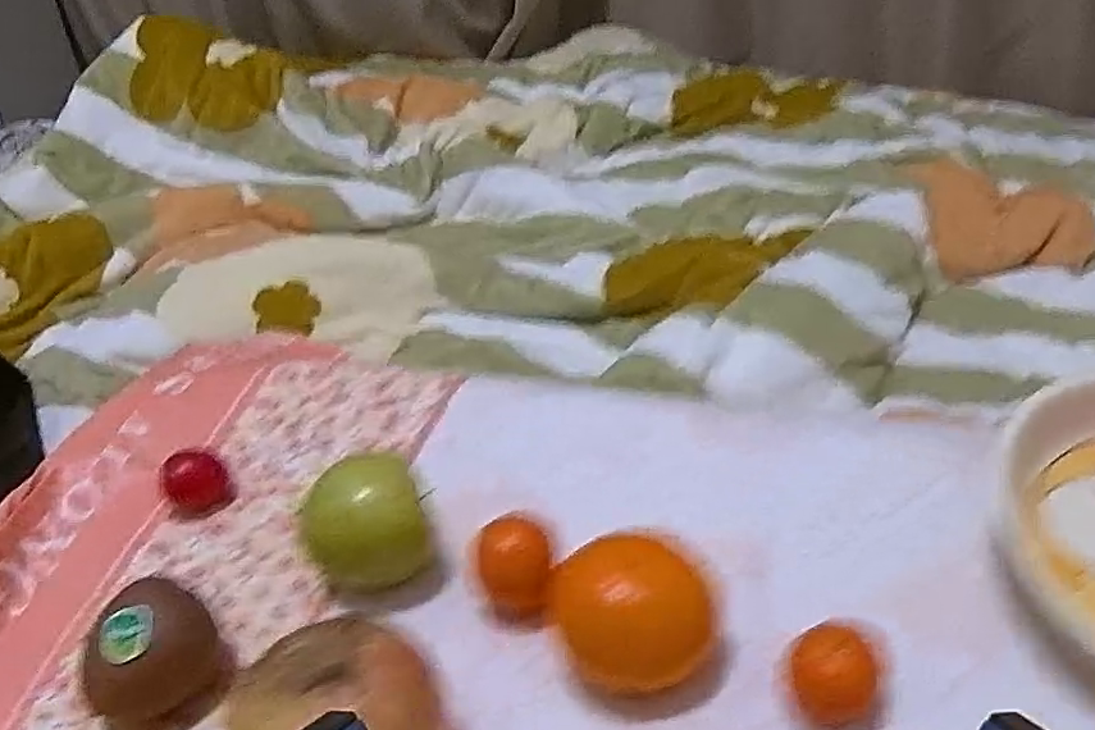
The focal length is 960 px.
(1) The apple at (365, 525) lands on which side, left or right, if the image is flipped top-to-bottom?
Solution: left
(2) A list of the two items meant to run from left to right was accidentally written right to left. Which item heads that mistaken list, the orange at (635, 612) or the small red tomato at (194, 474)?
Solution: the orange
(3) If the image is covered over from the top downward, is the orange at (635, 612) hidden before the small red tomato at (194, 474)?
Solution: no
(4) Suppose the robot is aiming for the small red tomato at (194, 474) but is positioned above the apple by mistake. To fix this, should it move left or right?
Solution: left
(5) If you faced the camera, which of your ears, left or right, would be nearer to the bowl at (1062, 415)?
Solution: left
